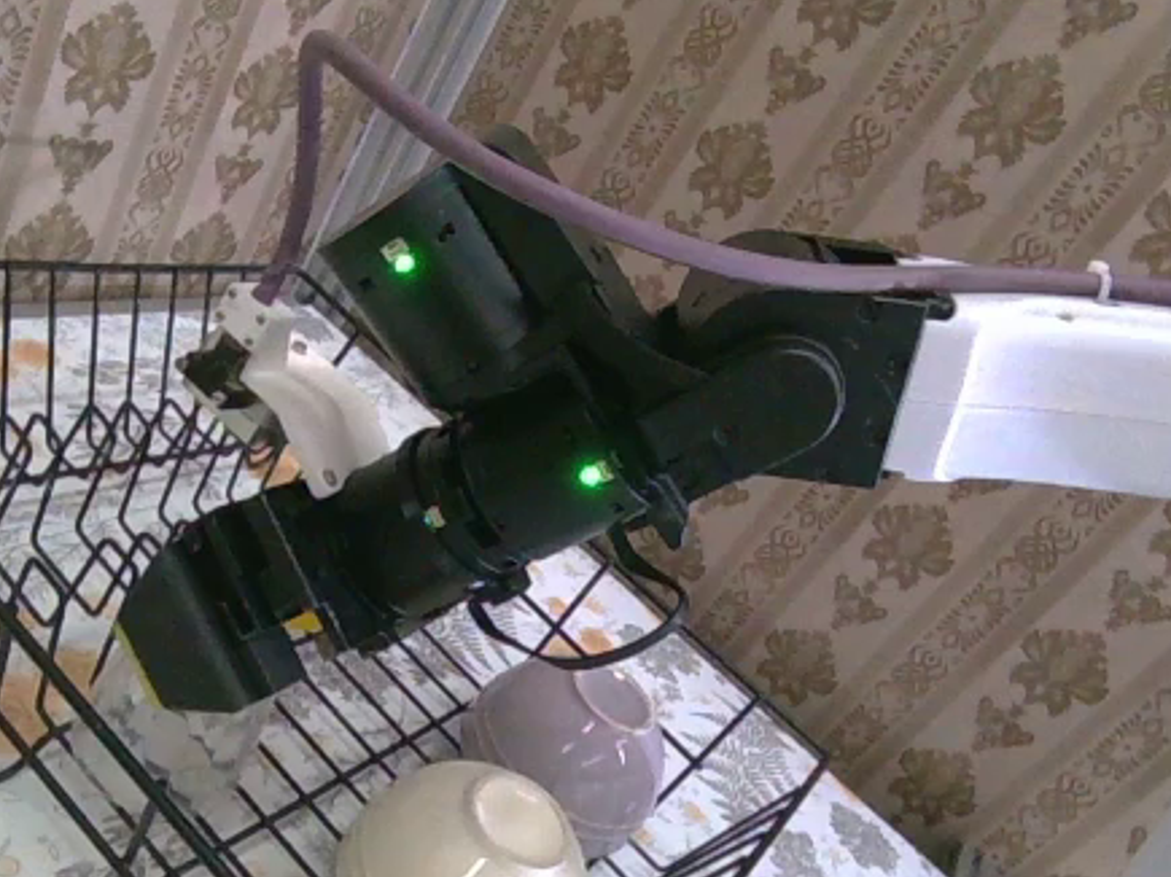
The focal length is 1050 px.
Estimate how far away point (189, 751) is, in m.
0.43
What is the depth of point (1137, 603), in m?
0.72
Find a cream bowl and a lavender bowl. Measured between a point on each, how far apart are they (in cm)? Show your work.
Cream bowl: at (469, 829), depth ≈ 43.1 cm
Lavender bowl: at (577, 730), depth ≈ 52.1 cm
Offset across the image ≈ 5.4 cm
Depth offset = 52.1 - 43.1 = 9.0 cm
Straight-line distance = sqrt(offset across the image^2 + depth offset^2) = sqrt(5.4^2 + 9.0^2) = 10.5 cm
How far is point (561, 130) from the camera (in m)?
0.83
